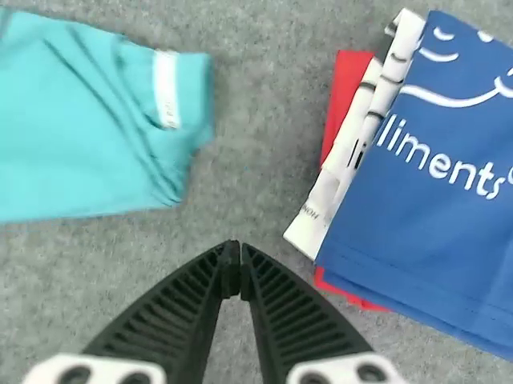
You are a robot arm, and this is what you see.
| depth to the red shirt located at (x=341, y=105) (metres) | 0.235 |
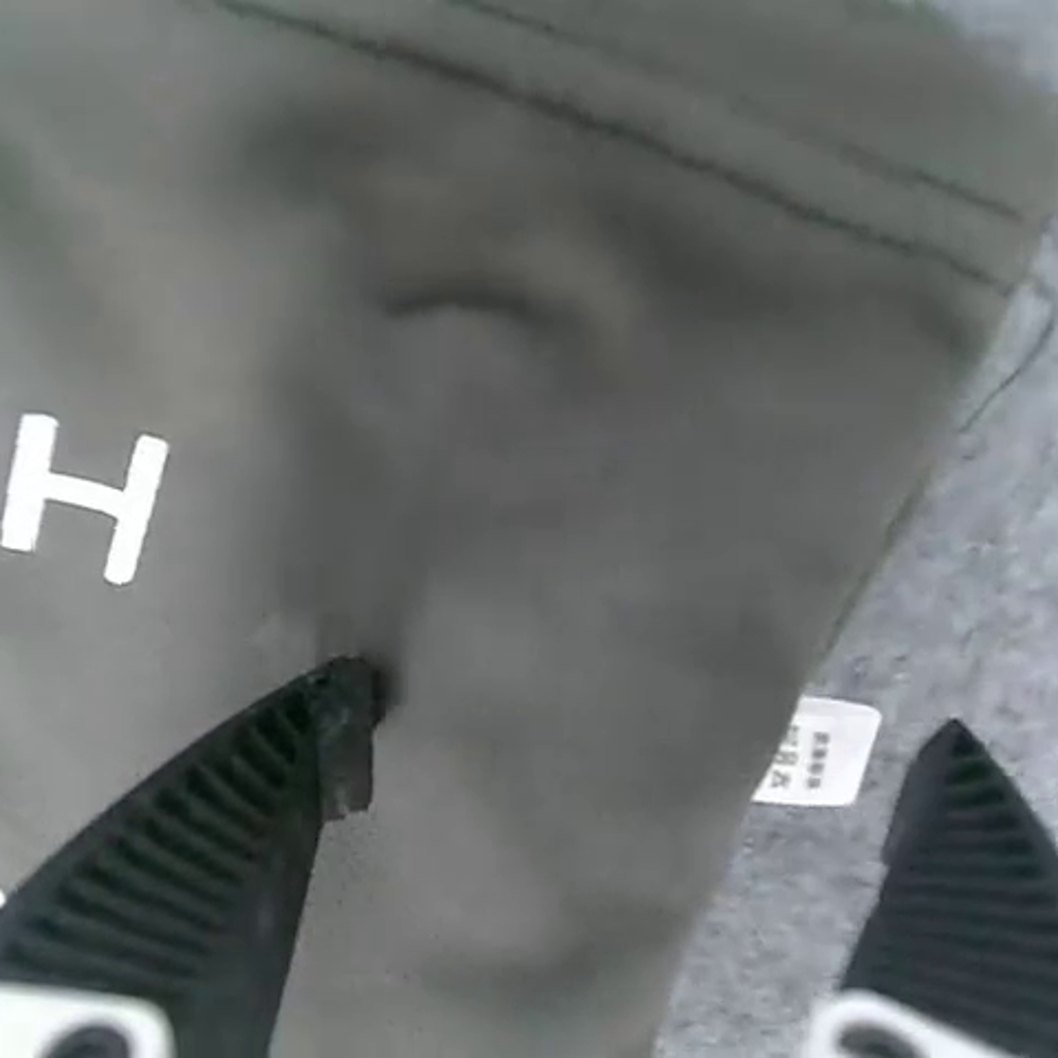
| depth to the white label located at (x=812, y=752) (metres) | 0.149 |
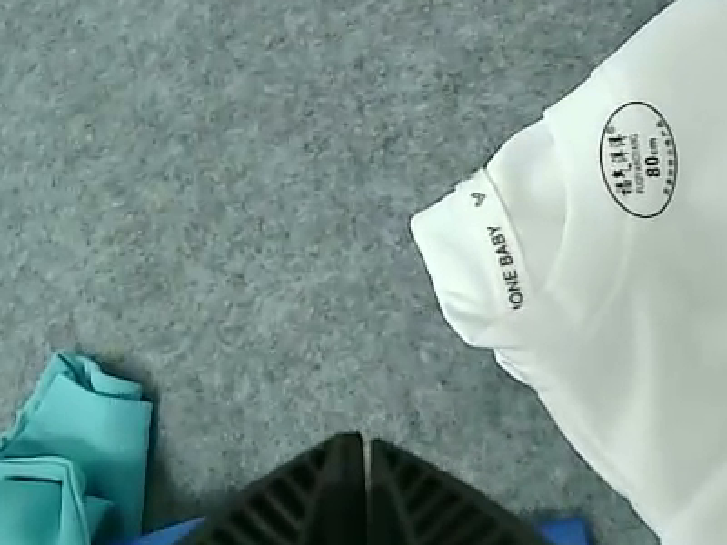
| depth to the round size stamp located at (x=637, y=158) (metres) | 0.227 |
